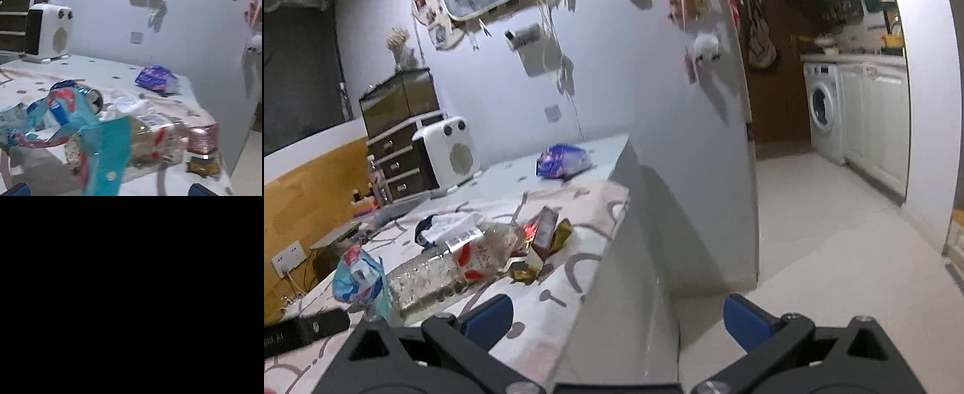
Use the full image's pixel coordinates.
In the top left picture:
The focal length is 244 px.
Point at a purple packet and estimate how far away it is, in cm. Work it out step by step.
Position in the image: (156, 79)
Edges: (140, 72), (179, 87)
Span in the image = √((179 - 140)² + (87 - 72)²) = 42 px
True span ≈ 13.6 cm
Depth = focal length × true span / span in the image = 244 × 13.6 / 42 = 79.0 cm
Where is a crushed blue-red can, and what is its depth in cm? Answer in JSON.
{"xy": [78, 100], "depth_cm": 26.9}
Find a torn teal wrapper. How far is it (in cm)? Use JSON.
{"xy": [100, 172], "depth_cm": 23.0}
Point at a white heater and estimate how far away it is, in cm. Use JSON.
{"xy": [49, 35], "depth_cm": 87.3}
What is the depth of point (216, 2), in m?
0.932
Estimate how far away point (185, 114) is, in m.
0.571
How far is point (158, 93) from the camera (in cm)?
72.7
